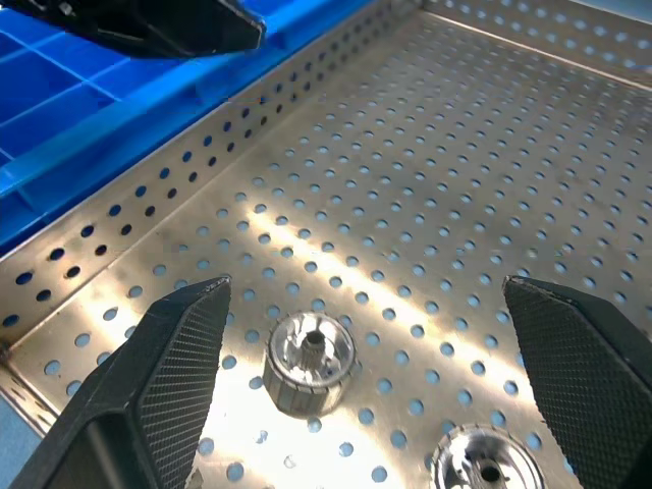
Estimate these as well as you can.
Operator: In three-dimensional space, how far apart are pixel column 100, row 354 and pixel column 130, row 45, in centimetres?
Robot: 14.2 centimeters
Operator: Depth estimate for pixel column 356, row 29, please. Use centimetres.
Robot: 31.6 centimeters
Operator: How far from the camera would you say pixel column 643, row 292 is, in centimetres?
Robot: 22.5 centimeters
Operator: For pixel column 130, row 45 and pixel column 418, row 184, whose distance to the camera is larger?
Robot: Pixel column 418, row 184
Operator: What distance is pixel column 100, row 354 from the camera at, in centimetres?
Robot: 19.1 centimeters
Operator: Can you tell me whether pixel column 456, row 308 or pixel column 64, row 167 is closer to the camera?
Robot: Pixel column 64, row 167
